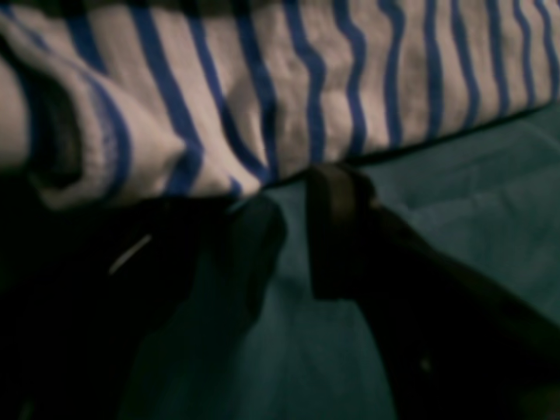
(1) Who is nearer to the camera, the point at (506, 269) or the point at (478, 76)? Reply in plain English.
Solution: Comparing the point at (506, 269) and the point at (478, 76), the smaller distance from the camera belongs to the point at (478, 76).
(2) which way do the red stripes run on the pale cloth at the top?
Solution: the stripes are blue, not red
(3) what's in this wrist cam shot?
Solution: A dim close-up of dark gripper fingers over plain teal-blue fabric, with a striped cloth across the top.
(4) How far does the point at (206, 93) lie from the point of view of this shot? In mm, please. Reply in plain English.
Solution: Along the camera's viewing axis, the point at (206, 93) is 104 mm out.
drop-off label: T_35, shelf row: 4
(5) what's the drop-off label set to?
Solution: T_35
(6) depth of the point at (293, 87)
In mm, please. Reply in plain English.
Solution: Seen from the camera, the point at (293, 87) lies at a depth of 111 mm.
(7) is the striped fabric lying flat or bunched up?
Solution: It's bunched up, with a fold on the left side.
